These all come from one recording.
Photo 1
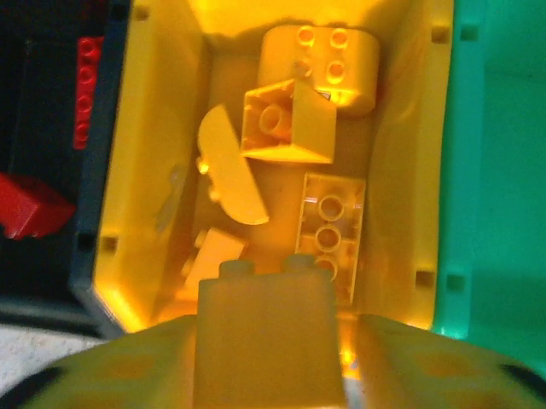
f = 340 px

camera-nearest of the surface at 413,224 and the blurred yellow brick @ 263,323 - The blurred yellow brick @ 263,323.
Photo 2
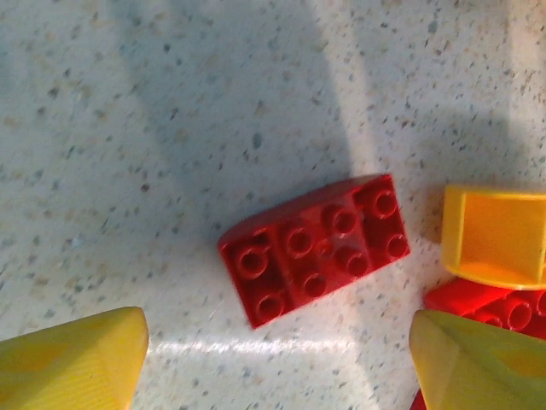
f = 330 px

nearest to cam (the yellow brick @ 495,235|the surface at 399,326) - The yellow brick @ 495,235.
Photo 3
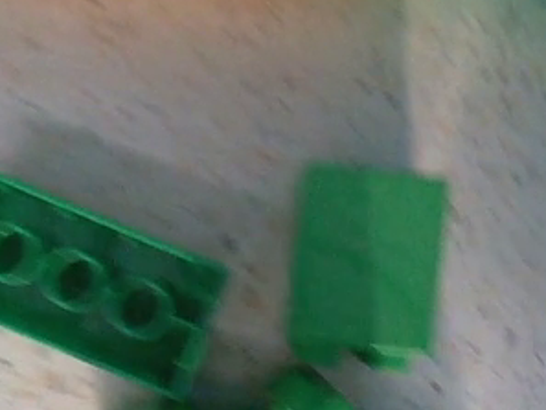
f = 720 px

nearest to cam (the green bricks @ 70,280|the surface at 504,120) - The green bricks @ 70,280.
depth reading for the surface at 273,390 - 170 mm.
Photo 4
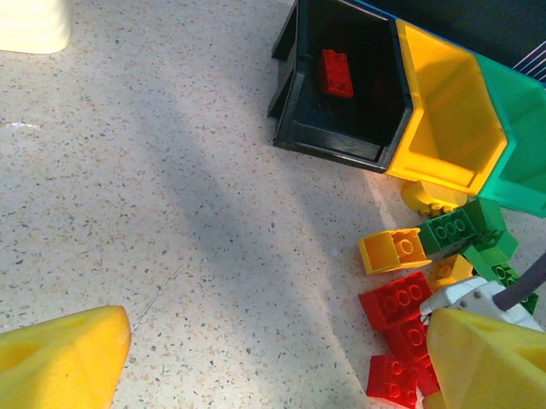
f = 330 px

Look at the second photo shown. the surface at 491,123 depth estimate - 146 mm.
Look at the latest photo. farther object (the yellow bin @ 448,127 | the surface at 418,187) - The yellow bin @ 448,127.
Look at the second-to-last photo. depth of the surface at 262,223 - 184 mm.
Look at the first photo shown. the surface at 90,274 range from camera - 122 mm.
